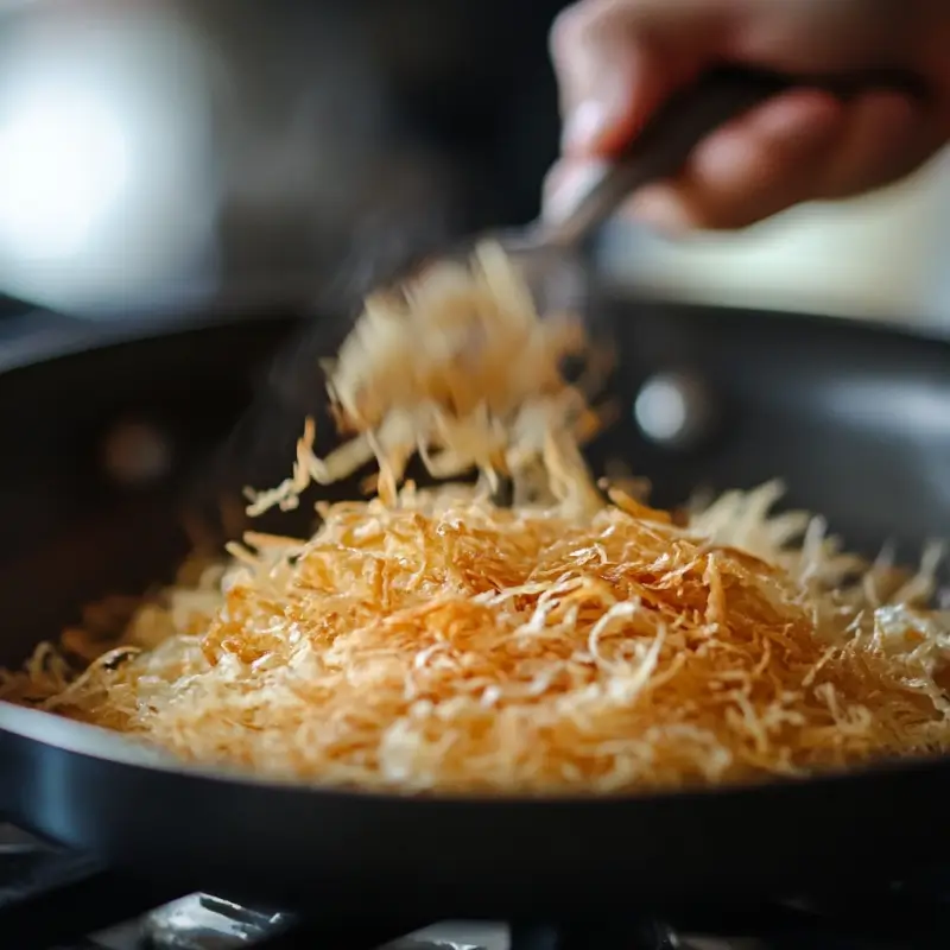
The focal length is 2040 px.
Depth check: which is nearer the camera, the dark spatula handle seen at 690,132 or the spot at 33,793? the spot at 33,793
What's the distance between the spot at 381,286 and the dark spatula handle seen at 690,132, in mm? 75 mm
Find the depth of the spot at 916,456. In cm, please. 43.7 cm
